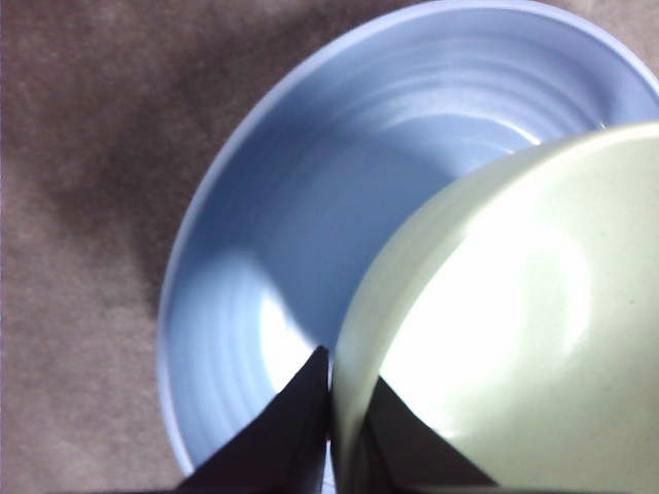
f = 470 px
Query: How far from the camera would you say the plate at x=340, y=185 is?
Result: About 15.4 centimetres
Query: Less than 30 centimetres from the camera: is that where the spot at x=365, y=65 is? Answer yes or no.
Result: Yes
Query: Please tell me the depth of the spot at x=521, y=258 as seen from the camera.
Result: About 14.5 centimetres
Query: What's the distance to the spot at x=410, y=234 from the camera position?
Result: About 10.3 centimetres
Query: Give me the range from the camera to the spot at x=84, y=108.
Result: About 13.1 centimetres
